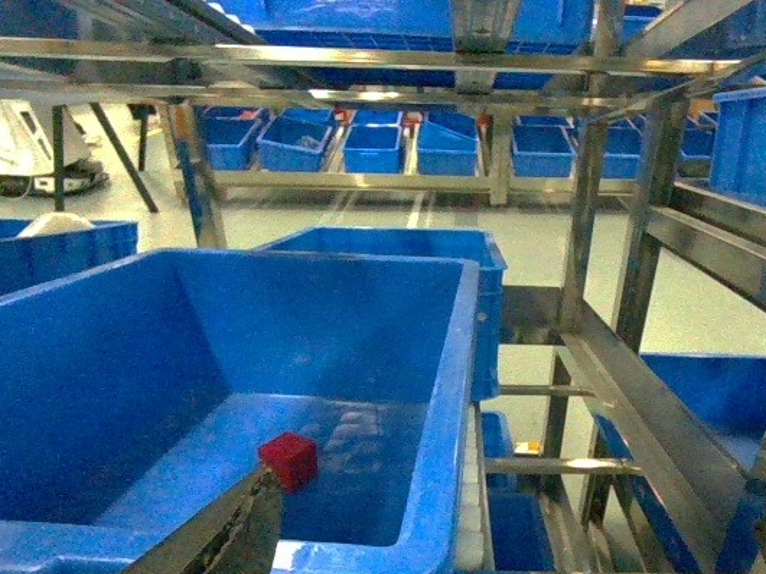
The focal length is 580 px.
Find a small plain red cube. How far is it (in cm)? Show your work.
Pixel: (290, 453)
Opposite edges: (278, 438), (308, 482)
Apparent size = sqrt((308 - 278)^2 + (482 - 438)^2) = 53 px
Physical size ≈ 4.7 cm
Distance from the camera = focal length * physical size / apparent size = 580 * 4.7 / 53 = 51.4 cm
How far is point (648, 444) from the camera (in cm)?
65.2
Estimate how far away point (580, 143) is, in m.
0.95
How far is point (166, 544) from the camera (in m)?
0.08
